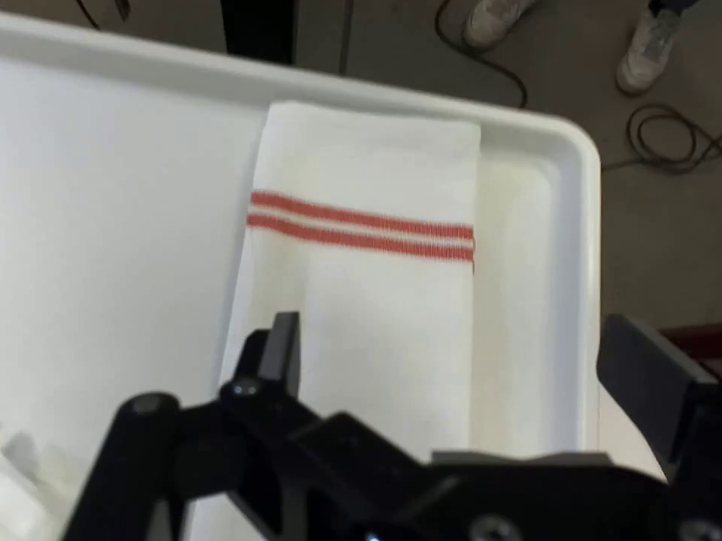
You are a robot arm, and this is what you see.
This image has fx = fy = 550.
### Which is nearest the camera out of the point at (262,385) and the point at (392,267)?
point at (262,385)

### In the actual world, the point at (334,321) is how far from the towel at (380,315)? [inches] Round it.
1

### What is the distance between the point at (508,348) and the point at (392,267), measured point to point? [inches] Round it.
3

### What's the camera depth reading for the towel at (380,315)? [inches] Round it.
13

### i need the depth for the point at (34,521)
[inches] Round it.
9

### What's the spatial distance between the point at (262,385) and the point at (304,316)? [inches] Round it.
8

